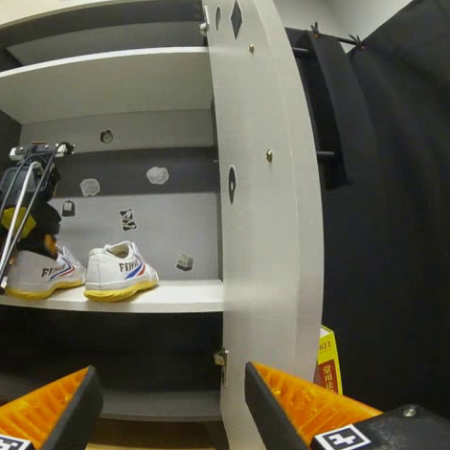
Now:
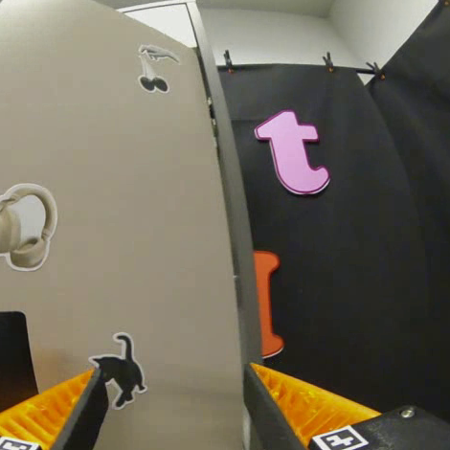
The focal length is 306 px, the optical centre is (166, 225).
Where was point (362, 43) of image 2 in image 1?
[350, 20]
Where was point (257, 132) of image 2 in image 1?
hidden
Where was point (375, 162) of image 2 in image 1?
[346, 111]
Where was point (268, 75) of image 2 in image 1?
hidden
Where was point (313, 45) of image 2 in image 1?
[308, 17]
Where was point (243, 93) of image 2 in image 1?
hidden
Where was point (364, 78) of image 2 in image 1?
[345, 47]
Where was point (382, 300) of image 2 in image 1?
[346, 220]
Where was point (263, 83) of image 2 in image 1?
hidden
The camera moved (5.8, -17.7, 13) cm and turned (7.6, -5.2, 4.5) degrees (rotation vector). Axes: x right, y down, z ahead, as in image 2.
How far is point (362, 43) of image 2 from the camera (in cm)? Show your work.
Match in image 1: (350, 20)
Lens distortion: too large to triangulate
Estimated depth ~ 129.1 cm
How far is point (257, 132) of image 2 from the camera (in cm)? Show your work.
Match in image 1: hidden, so can't triangulate
Estimated depth ~ 81.6 cm
